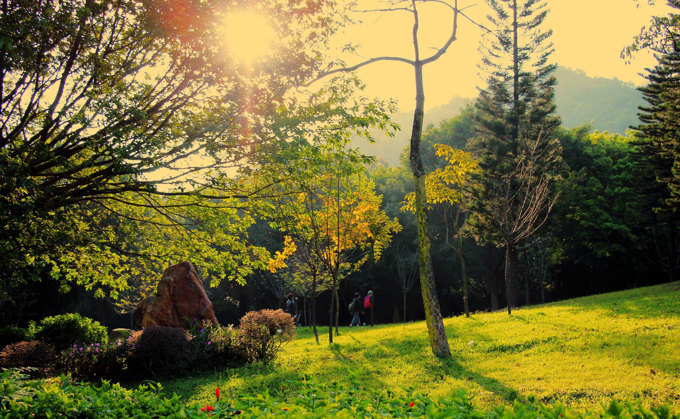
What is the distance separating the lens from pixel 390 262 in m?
26.0

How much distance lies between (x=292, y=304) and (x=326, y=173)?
13501 mm

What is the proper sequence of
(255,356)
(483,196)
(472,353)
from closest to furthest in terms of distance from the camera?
(472,353), (255,356), (483,196)

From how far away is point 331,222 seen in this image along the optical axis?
37.1 feet

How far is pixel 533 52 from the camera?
67.4 feet

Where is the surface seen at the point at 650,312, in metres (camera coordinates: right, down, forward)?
(7.41, 2.45, 9.05)

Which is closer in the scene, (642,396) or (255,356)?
(642,396)

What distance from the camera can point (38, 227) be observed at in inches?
250

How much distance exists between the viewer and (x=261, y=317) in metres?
11.5

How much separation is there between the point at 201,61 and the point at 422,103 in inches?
173

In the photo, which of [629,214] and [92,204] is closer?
[92,204]

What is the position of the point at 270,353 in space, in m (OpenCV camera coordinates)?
(-1.56, 3.24, 8.54)

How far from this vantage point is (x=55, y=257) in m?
8.63

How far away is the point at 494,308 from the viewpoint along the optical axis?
2142 cm

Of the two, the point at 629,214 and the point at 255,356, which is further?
the point at 629,214

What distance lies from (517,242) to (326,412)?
20.7 metres

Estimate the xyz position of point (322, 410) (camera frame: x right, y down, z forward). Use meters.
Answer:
(-0.10, 1.21, 2.29)

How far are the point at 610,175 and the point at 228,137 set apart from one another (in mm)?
25478

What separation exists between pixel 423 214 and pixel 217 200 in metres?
10.2

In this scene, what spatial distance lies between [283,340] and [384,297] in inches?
727

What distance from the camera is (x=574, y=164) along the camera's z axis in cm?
2453

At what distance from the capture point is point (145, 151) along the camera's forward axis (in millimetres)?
5754

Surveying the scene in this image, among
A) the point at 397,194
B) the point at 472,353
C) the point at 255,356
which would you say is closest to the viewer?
the point at 472,353
